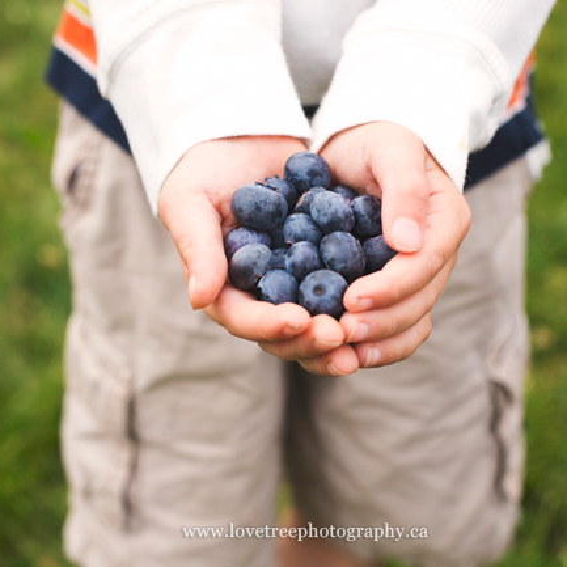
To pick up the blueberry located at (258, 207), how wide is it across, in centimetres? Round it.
2
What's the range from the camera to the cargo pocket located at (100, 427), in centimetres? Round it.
51
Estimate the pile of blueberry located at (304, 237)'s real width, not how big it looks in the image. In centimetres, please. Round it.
7
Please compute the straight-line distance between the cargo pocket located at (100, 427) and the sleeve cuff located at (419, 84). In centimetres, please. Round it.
27
